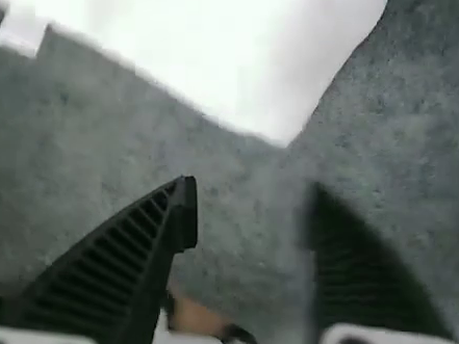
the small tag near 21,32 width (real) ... 17 millimetres
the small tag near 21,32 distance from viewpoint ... 197 millimetres
